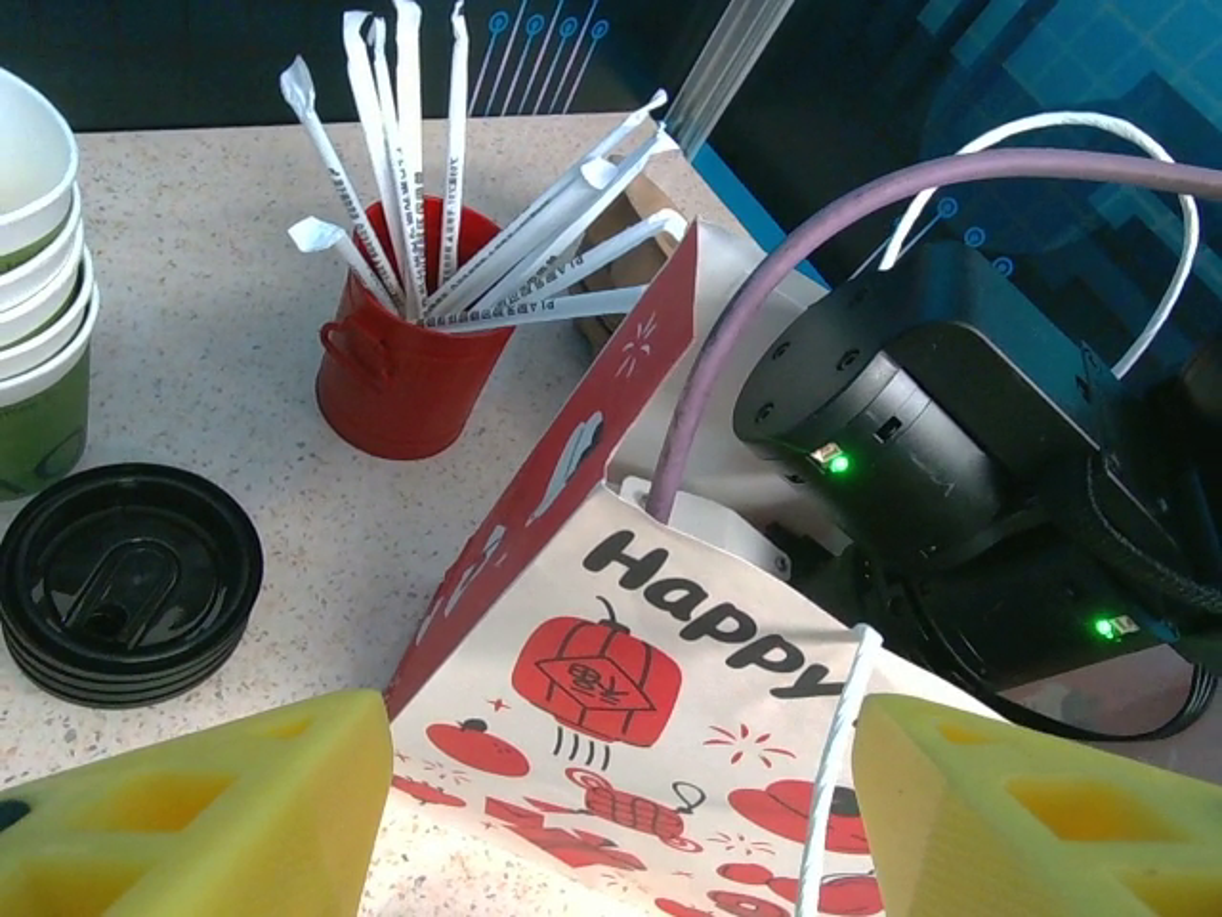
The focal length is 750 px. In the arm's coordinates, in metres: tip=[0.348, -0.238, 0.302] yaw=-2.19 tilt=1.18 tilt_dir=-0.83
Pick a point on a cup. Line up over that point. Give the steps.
Cup: pixel (401, 383)
Going straight down, the gripper lands: below the picture
Error right in the picture: about -0.020 m
Error up in the picture: about 0.226 m
Picture right, in the arm's axes = (cos(yaw), sin(yaw)) = (cos(-2.19), sin(-2.19)) = (-0.580, -0.814)
Picture up, in the arm's axes = (-sin(yaw), cos(yaw)) = (0.814, -0.580)
Move = error right * picture right + error up * picture up = -0.020 * (-0.580, -0.814) + 0.226 * (0.814, -0.580) = (0.196, -0.115) m
Target = tip + move = (0.348, -0.238) + (0.196, -0.115) = (0.544, -0.353) m
Distance to move = sqrt(0.196^2 + (-0.115)^2) = 0.227 m
Lined up to begin with (within 0.02 m)? 0.227 >= 0.02, so no
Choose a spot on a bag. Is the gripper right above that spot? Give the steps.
Bag: pixel (613, 692)
Going straight down, the gripper lands: below the picture
Error right in the picture: about 0.049 m
Error up in the picture: about 0.046 m
Picture right, in the arm's axes = (cos(yaw), sin(yaw)) = (cos(-2.19), sin(-2.19)) = (-0.580, -0.814)
Picture up, in the arm's axes = (-sin(yaw), cos(yaw)) = (0.814, -0.580)
Move = error right * picture right + error up * picture up = 0.049 * (-0.580, -0.814) + 0.046 * (0.814, -0.580) = (0.009, -0.067) m
Target = tip + move = (0.348, -0.238) + (0.009, -0.067) = (0.357, -0.305) m
Distance to move = sqrt(0.009^2 + (-0.067)^2) = 0.068 m
Lined up (within 0.02 m)? 0.068 >= 0.02, so no
